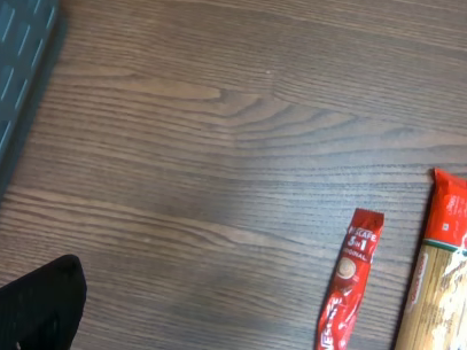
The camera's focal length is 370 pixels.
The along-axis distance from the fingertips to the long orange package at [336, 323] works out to 13.9 cm.
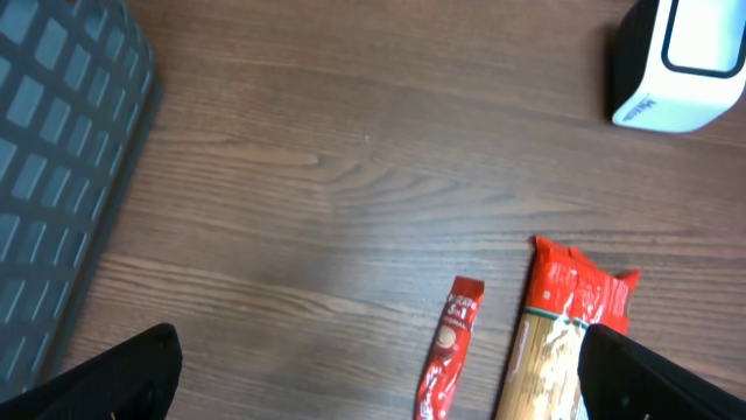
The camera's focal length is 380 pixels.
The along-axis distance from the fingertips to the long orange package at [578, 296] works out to 17.7 cm.
